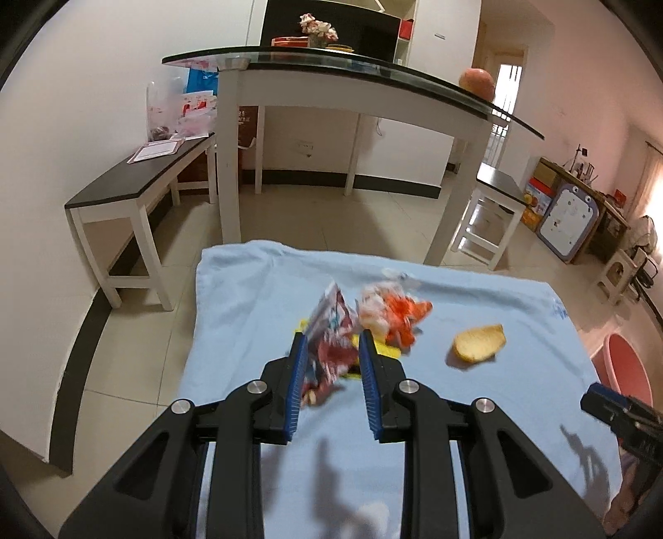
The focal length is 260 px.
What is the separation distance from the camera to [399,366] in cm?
9.2

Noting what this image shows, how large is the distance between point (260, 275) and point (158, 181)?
23.74 inches

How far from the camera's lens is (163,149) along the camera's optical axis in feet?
2.533

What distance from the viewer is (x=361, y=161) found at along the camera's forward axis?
1655 mm

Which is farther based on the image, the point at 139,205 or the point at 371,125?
the point at 371,125

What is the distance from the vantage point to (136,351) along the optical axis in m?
0.616

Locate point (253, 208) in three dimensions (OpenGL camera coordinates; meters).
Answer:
(-0.443, 0.365, -1.360)

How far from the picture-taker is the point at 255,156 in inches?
55.96

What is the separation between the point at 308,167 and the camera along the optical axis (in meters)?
1.619

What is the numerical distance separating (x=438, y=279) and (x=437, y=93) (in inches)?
16.16

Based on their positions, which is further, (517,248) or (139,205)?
(517,248)

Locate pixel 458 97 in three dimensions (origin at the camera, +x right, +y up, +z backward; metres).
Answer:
(0.262, 0.363, -0.386)

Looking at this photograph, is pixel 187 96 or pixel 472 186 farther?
pixel 187 96

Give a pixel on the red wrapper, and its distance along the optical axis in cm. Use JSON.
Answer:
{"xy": [332, 348], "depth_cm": 17.3}

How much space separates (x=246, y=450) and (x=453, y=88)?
1.546 feet

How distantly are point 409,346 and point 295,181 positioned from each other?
1609 mm

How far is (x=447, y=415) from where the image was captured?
0.062 metres

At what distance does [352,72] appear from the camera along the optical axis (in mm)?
371
